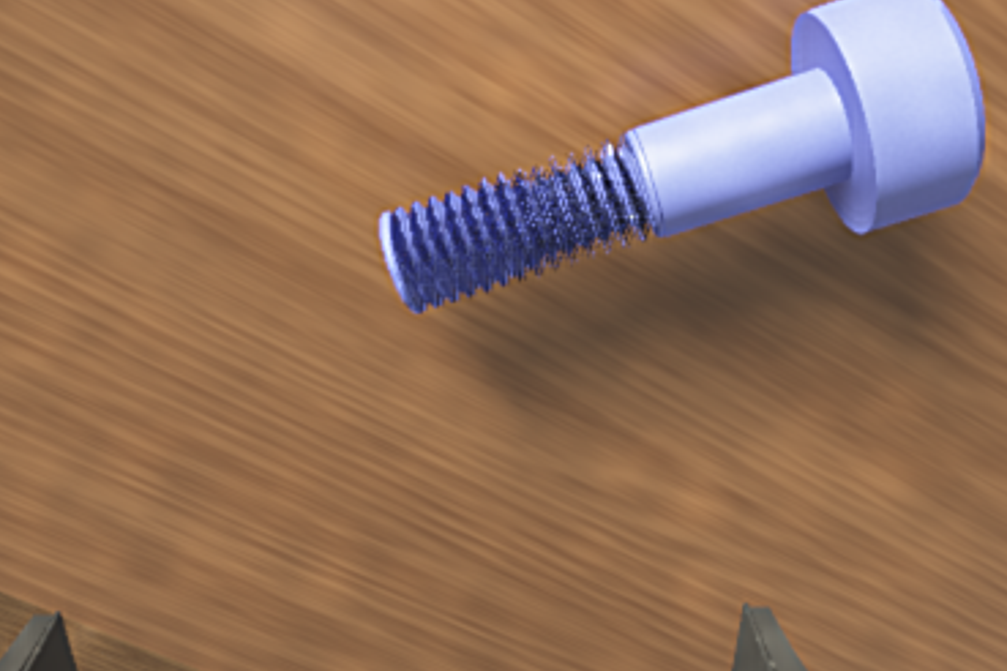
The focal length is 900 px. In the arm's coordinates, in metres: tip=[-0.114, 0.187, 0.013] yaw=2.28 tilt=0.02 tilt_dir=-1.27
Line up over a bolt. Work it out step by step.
Bolt: at (735, 154)
Where the gripper would land: (432, 379)
Offset right in the picture ≈ 0.052 m
Offset up in the picture ≈ 0.058 m
Picture right, in the arm's axes = (cos(yaw), sin(yaw)) = (cos(2.28), sin(2.28)) = (-0.651, 0.759)
Picture up, in the arm's axes = (-sin(yaw), cos(yaw)) = (-0.759, -0.651)
Move = offset right × picture right + offset up × picture up = 0.052 × (-0.651, 0.759) + 0.058 × (-0.759, -0.651) = (-0.078, 0.002) m
Target = tip + move = (-0.114, 0.187) + (-0.078, 0.002) = (-0.192, 0.189) m
Length of the move = √((-0.078)² + 0.002²) = 0.078 m
Lined up already (within 0.02 m)? 0.078 ≥ 0.02, so no
